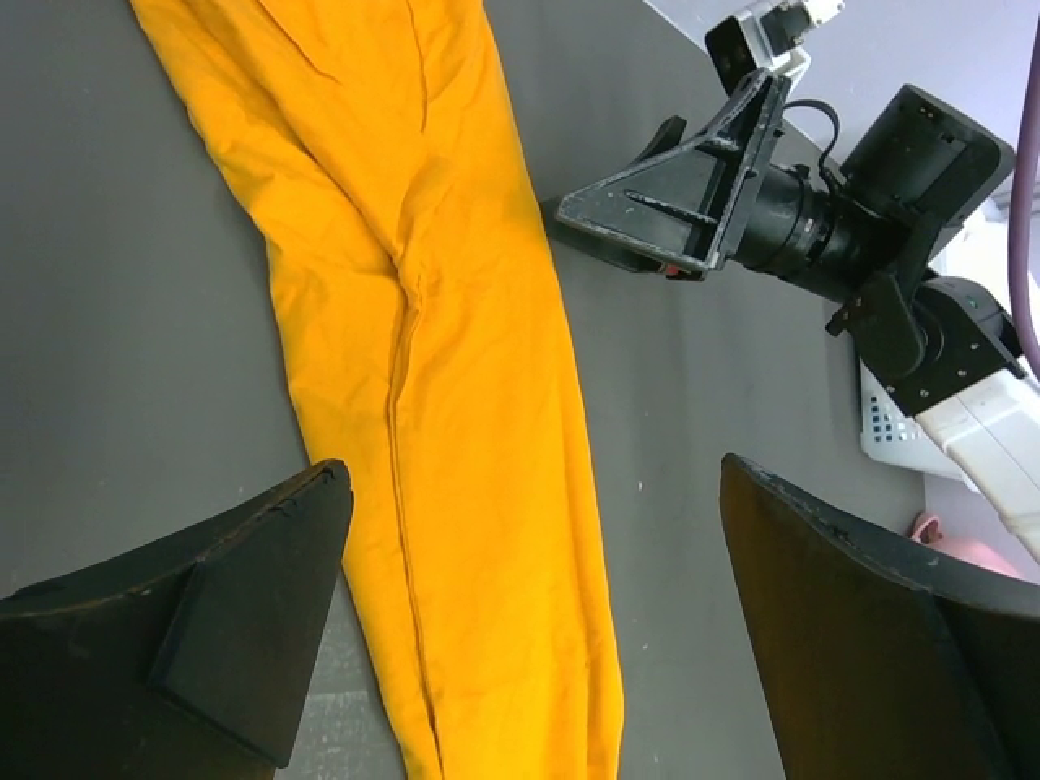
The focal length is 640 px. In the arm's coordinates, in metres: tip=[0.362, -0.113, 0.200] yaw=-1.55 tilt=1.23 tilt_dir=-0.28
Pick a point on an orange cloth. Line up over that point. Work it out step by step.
Orange cloth: at (351, 121)
Spot straight below the gripper: (276, 509)
Gap right in the picture: about 0.005 m
Gap up in the picture: about 0.184 m
Picture right, in the arm's axes = (cos(yaw), sin(yaw)) = (cos(-1.55), sin(-1.55)) = (0.021, -1.000)
Picture up, in the arm's axes = (-sin(yaw), cos(yaw)) = (1.000, 0.021)
Move = gap right * picture right + gap up * picture up = 0.005 * (0.021, -1.000) + 0.184 * (1.000, 0.021) = (0.184, -0.001) m
New position = tip + move = (0.362, -0.113) + (0.184, -0.001) = (0.546, -0.114) m
Length of the move = sqrt(0.184^2 + (-0.001)^2) = 0.184 m
Lined up to begin with (within 0.02 m)? 0.184 >= 0.02, so no
